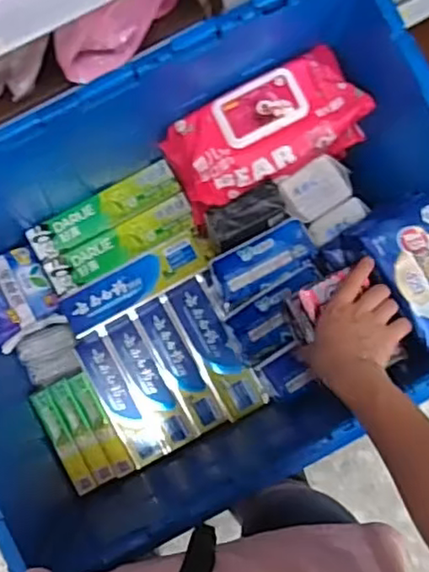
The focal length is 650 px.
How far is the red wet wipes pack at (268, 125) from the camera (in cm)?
74.6
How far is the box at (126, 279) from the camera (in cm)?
83.8
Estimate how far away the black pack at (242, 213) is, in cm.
76.4
